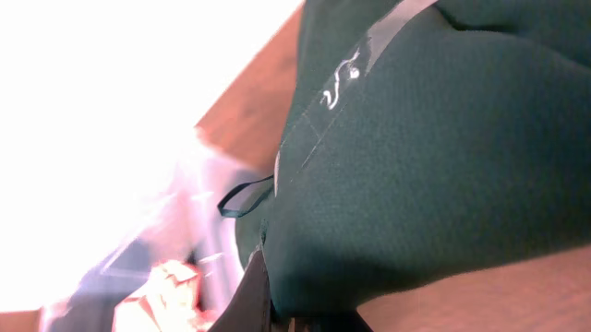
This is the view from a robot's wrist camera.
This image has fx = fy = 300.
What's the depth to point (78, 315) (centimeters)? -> Estimated at 41.5 centimeters.
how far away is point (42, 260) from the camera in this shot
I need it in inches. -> Depth: 29.3 inches.
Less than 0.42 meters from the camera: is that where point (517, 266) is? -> Yep
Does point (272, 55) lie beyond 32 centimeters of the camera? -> Yep
